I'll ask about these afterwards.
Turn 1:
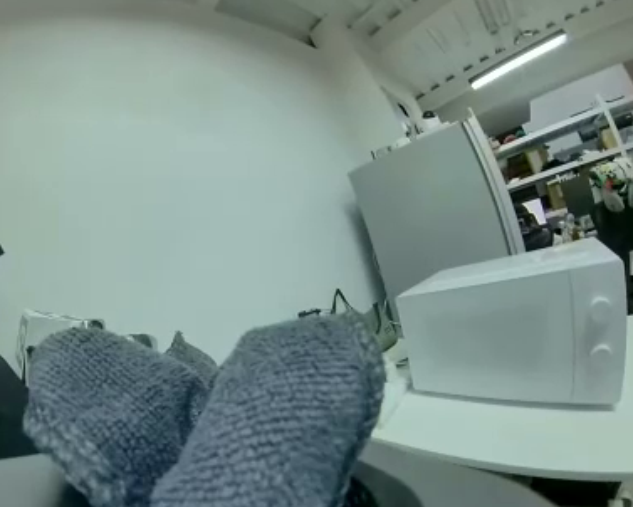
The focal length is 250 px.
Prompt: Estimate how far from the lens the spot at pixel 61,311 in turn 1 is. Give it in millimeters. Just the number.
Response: 384

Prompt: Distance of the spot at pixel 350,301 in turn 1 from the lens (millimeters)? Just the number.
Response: 1063

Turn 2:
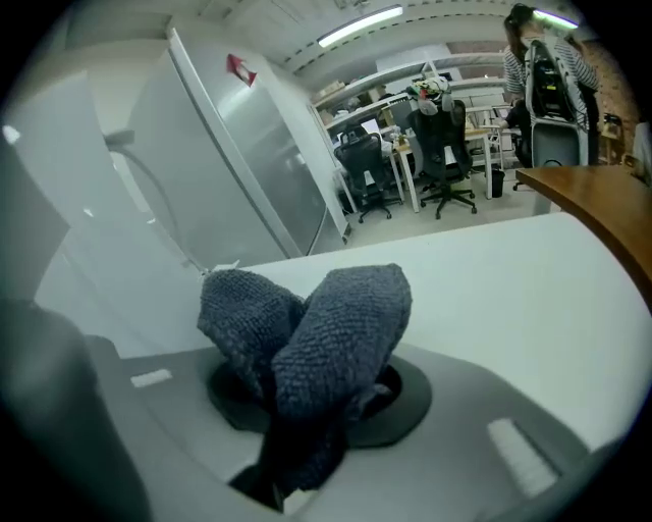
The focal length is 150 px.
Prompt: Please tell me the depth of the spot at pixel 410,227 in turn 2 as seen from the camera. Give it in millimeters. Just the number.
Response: 1403

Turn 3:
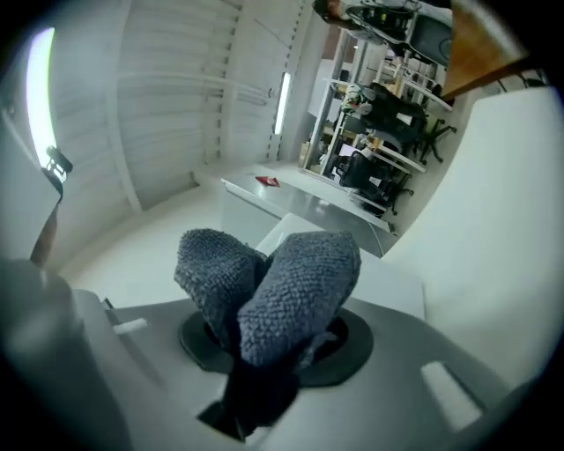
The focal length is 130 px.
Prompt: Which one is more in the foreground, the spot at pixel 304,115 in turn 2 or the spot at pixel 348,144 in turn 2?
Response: spot at pixel 348,144 in turn 2

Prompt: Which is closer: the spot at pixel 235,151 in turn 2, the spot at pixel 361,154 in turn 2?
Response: spot at pixel 235,151 in turn 2

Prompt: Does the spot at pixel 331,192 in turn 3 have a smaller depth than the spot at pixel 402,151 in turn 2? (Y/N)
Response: N

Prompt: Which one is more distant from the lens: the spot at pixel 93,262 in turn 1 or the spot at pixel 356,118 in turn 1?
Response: spot at pixel 356,118 in turn 1

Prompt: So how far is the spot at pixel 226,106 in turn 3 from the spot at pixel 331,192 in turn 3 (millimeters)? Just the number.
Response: 2214

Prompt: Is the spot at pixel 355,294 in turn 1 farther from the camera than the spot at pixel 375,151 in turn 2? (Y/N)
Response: N

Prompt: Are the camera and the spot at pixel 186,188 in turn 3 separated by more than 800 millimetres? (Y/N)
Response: Y

